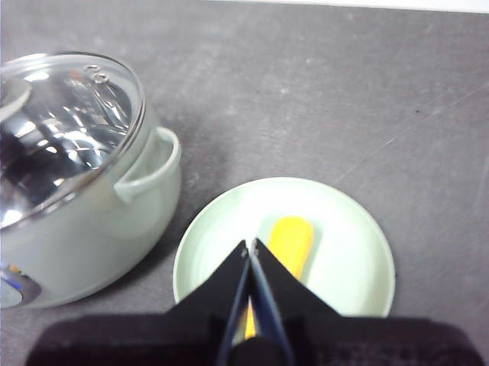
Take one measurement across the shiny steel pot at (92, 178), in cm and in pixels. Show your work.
True span ≈ 24.3 cm
Edges: (90, 54), (90, 293)
Span in the image = 293 − 54 = 239 px
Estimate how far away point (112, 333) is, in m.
0.054
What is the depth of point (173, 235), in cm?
38.3
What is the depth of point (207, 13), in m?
0.717
